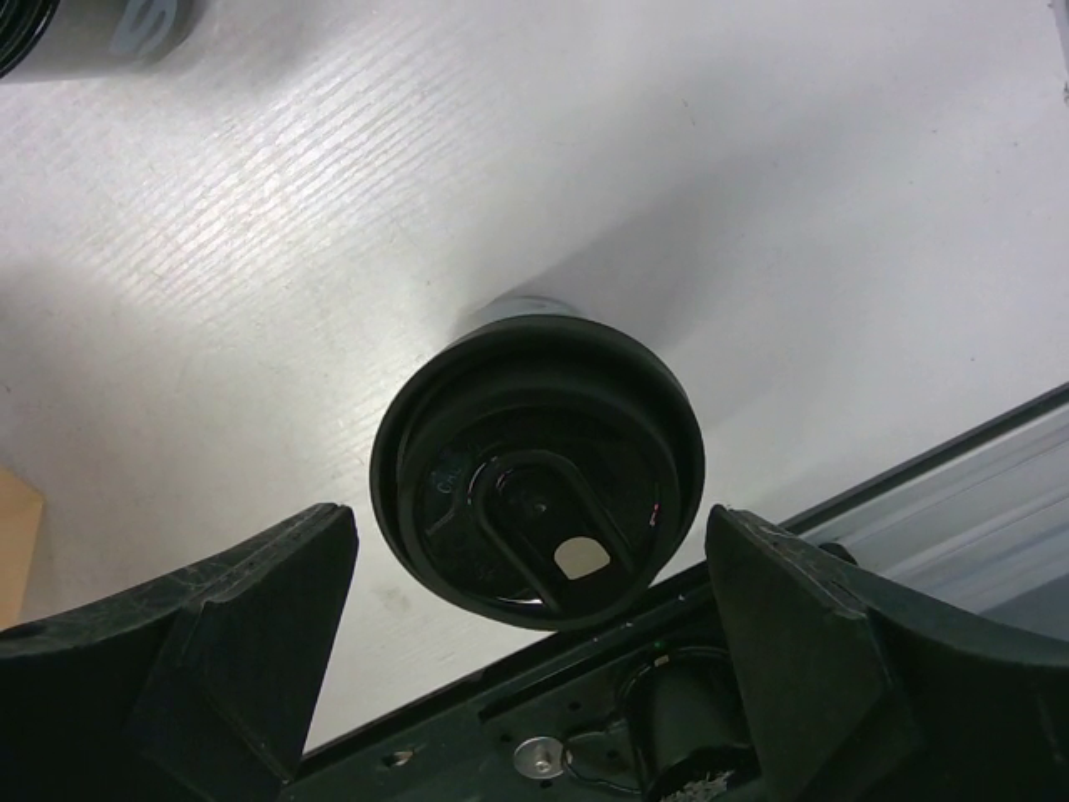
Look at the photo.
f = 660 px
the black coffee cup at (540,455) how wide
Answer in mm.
The estimated width of the black coffee cup at (540,455) is 80 millimeters.

